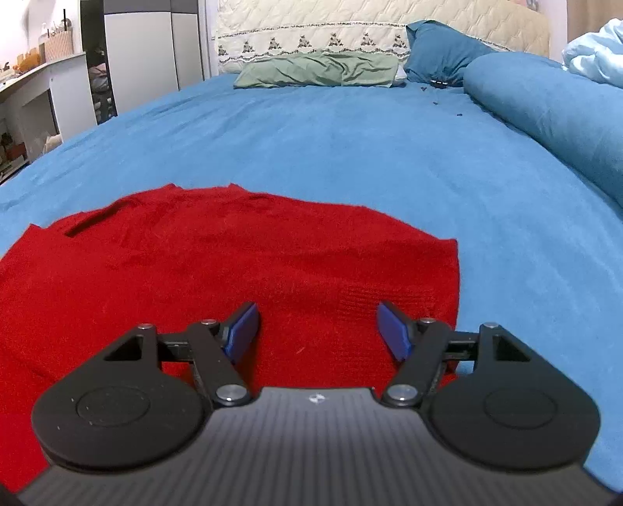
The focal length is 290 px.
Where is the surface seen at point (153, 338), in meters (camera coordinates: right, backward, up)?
(-0.052, -0.078, -0.030)

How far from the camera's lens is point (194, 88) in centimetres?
96.8

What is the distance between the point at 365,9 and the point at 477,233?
135.3 cm

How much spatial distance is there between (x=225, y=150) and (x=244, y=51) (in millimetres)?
1306

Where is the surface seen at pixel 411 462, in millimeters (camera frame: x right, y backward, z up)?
(17, -38, -38)

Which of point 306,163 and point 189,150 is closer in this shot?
point 306,163

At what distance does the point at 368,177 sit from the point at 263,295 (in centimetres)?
16.2

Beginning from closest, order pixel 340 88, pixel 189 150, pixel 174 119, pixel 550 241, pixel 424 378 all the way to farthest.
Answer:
1. pixel 424 378
2. pixel 550 241
3. pixel 189 150
4. pixel 174 119
5. pixel 340 88

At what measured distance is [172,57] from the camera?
117.1 centimetres

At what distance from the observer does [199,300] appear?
5.47 inches

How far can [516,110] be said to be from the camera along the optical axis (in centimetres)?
42.6

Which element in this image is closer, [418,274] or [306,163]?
[418,274]

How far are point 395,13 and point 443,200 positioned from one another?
1287 millimetres

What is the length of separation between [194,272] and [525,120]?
58.3cm

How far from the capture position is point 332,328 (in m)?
0.13

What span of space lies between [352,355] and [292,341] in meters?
0.03

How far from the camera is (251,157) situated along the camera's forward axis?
1.007 ft

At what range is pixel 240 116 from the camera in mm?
465

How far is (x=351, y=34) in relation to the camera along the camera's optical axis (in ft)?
3.51

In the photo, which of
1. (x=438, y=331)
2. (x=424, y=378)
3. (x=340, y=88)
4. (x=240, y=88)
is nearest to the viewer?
(x=424, y=378)

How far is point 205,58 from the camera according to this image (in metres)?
1.40

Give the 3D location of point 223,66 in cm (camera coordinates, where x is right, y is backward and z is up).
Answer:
(-50.8, -130.7, 98.3)

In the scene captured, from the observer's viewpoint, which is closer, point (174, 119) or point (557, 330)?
point (557, 330)
